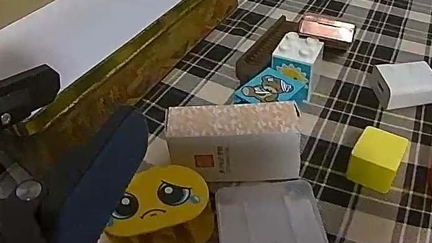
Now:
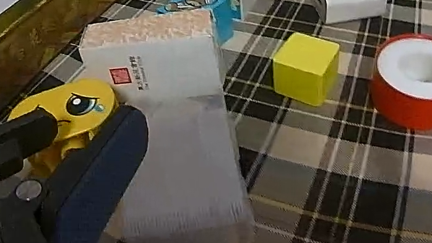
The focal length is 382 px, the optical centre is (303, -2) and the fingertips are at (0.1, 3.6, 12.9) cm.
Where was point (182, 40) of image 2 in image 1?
[272, 135]
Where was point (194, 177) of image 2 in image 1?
out of view
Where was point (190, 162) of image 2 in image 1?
out of view
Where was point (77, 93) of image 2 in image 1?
[167, 180]
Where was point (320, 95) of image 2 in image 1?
[388, 184]
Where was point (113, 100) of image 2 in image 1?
[206, 191]
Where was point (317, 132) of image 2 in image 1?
[386, 217]
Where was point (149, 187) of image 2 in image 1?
out of view
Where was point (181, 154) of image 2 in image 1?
[277, 242]
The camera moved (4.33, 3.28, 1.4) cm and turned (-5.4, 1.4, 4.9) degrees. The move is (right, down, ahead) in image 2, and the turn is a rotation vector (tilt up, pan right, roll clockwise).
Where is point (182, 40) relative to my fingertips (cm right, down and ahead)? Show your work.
Match in image 1: (272, 135)
Lens distortion: small
Corrected for the turn = (272, 135) rotated by (5.4, -1.4, -4.9) degrees = (274, 98)
Parallax in x = 274 - 182 = 92 px
Pixels from centre = 274 - 303 = -29 px
Depth = (focal length * move right - pixels from centre * move ahead) / parallax = (382 * 4.33 - (-29) * 1.4) / 92 = (1654.06 - (-40.6)) / 92 = 1694.66 / 92 = 18.4 cm
Right of the camera ≈ -6.0 cm
Down from the camera ≈ 2.1 cm
Offset = (right, down, depth) - fingertips = (-6.0, 2.1, 18.4) - (0.1, 3.6, 12.9) = (-6.1, -1.5, 5.5) cm
Between the fingers? no
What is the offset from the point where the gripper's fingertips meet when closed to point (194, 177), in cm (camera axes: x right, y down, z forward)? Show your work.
Match in image 1: out of view, so can't triangulate
Estimated depth ≈ 12.7 cm
Right of the camera ≈ -4.0 cm
Down from the camera ≈ 6.6 cm
Offset = (right, down, depth) - fingertips = (-4.0, 6.6, 12.7) - (0.1, 3.6, 12.9) = (-4.1, 3.0, -0.2) cm
Between the fingers? no
